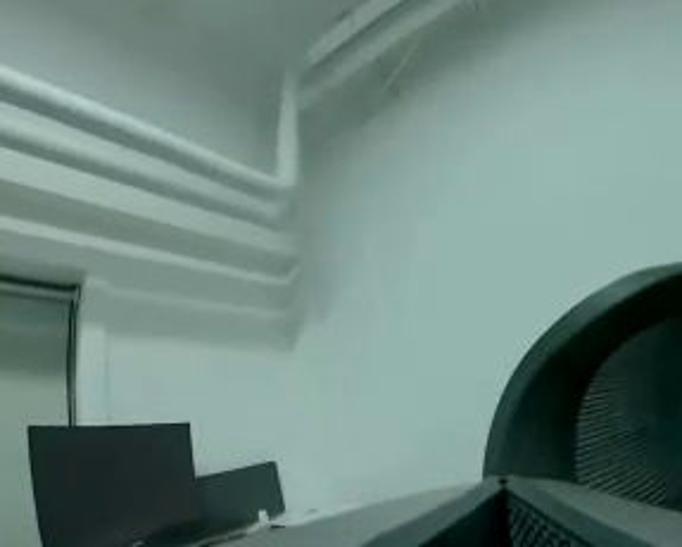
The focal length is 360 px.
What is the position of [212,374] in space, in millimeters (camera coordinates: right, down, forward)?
(-545, 402, 1548)

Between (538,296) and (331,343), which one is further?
(331,343)

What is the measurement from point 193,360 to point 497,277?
48.73 inches

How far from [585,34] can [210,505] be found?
2.298 meters

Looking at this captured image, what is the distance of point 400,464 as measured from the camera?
1.353 metres

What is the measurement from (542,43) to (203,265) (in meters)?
1.705

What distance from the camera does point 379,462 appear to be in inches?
56.23

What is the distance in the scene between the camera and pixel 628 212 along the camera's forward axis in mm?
878

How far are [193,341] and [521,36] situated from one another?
188.3cm

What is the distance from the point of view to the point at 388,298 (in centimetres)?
153.1

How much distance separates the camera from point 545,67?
119.0 cm

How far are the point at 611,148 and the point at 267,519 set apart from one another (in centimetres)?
192.3

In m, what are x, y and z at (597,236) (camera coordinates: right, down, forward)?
(0.803, -0.137, 0.946)

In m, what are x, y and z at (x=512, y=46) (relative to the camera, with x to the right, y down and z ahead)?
(0.658, -1.029, 1.324)

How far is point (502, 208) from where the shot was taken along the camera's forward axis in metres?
1.222

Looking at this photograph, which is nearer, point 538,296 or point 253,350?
point 538,296

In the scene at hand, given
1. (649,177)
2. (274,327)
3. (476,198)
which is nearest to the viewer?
(649,177)

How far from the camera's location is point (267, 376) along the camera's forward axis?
171.7cm

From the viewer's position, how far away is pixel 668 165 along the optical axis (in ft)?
2.611

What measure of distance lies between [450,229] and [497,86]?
2.165 feet

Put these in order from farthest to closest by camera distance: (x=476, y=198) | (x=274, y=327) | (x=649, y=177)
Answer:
1. (x=274, y=327)
2. (x=476, y=198)
3. (x=649, y=177)

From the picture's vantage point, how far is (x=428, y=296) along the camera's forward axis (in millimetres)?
1388

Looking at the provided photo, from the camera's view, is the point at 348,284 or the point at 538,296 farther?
the point at 348,284
